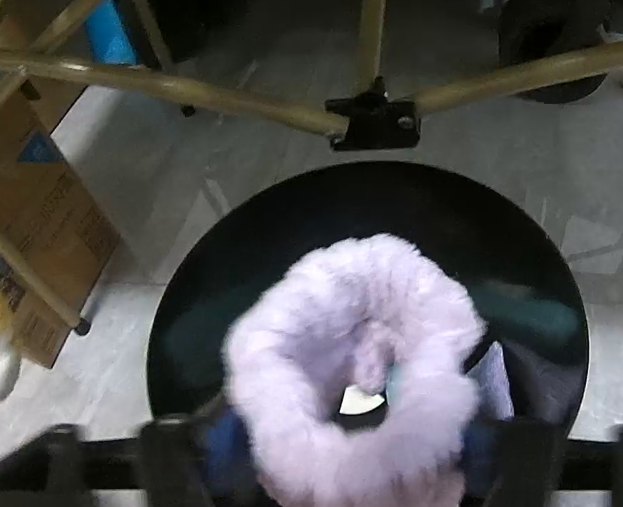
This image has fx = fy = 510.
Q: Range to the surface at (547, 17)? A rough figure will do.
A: 59cm.
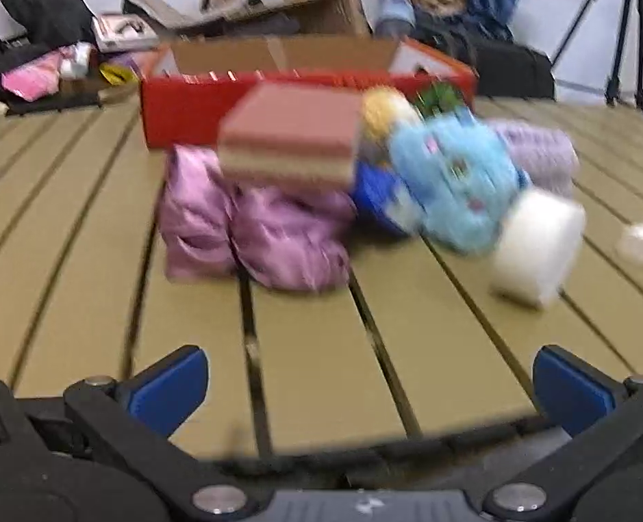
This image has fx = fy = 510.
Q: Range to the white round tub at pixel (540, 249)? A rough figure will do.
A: 24cm.
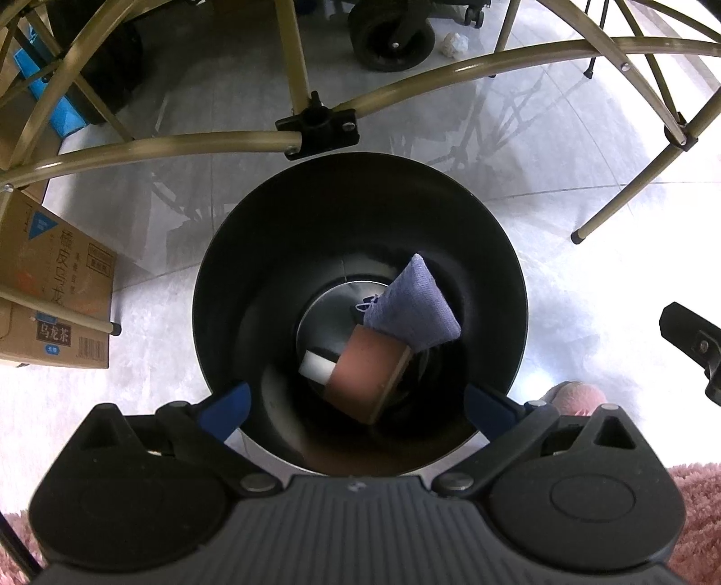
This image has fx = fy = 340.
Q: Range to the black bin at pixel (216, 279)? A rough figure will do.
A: 22cm.
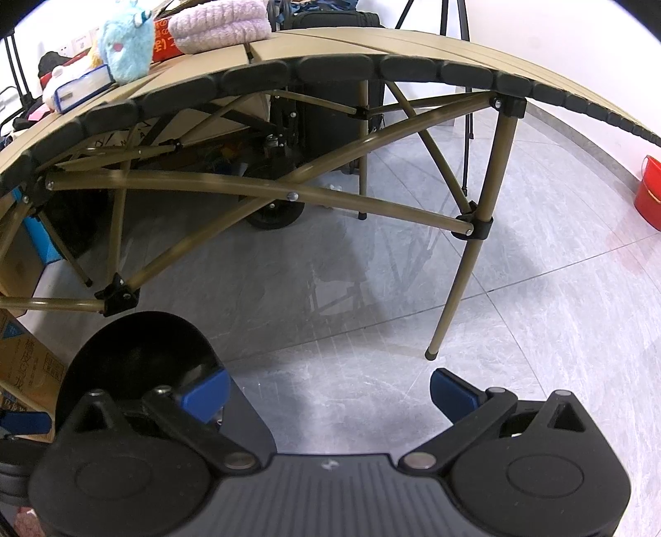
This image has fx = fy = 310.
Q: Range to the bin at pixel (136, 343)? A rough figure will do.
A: 32cm.
